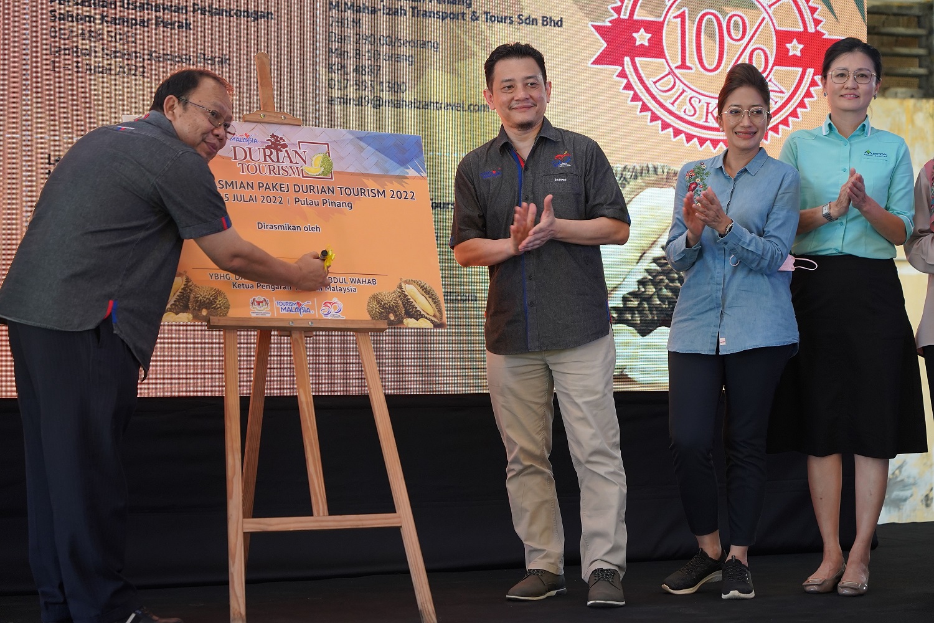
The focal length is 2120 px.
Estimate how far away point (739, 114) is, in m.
6.529
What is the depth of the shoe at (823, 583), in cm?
663.0
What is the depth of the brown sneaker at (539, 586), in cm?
642.0
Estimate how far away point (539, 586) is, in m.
6.367
